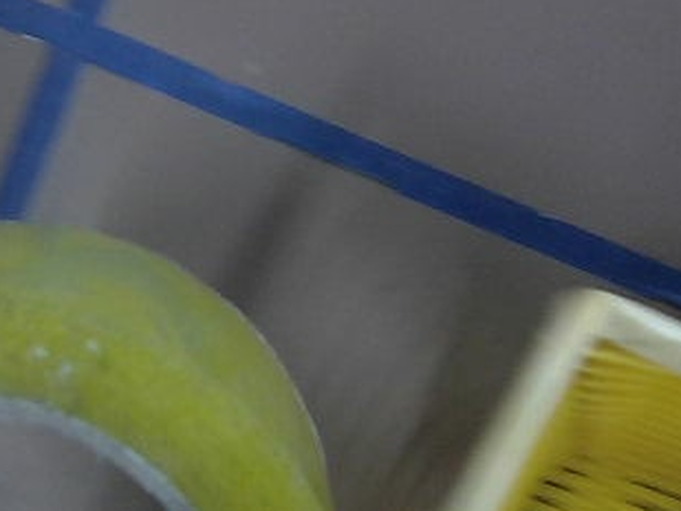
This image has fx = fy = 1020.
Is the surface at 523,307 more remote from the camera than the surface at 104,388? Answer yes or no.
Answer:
Yes.
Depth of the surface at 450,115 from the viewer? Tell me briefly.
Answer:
268 millimetres, roughly.
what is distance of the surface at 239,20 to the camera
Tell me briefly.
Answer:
257 millimetres or so.
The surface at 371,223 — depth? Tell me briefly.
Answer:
Depth: 268 millimetres.
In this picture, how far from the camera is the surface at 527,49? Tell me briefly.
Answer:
Estimated at 270 millimetres.
